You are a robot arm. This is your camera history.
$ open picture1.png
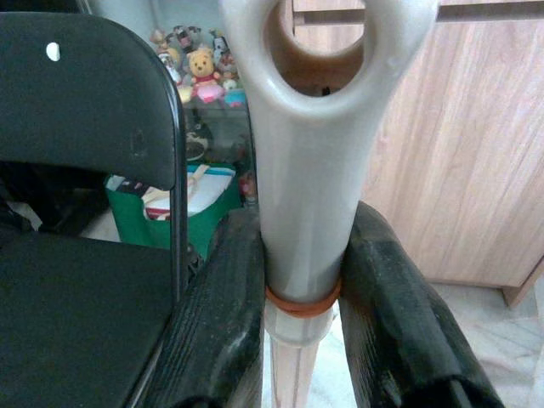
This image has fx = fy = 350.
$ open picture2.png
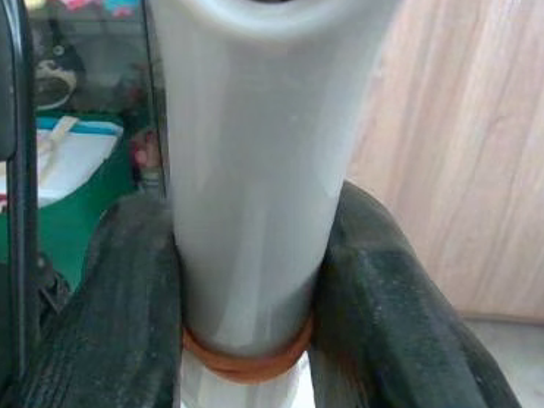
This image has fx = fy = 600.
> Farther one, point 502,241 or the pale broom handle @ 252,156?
point 502,241
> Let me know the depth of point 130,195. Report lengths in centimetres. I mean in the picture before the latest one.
92 cm
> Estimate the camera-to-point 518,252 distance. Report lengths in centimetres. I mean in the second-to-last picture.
76 cm
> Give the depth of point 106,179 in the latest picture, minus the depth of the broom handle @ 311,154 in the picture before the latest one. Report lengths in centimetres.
84 cm
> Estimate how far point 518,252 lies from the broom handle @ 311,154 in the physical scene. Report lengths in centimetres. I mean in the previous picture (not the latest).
89 cm
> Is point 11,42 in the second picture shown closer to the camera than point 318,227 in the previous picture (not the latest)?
no
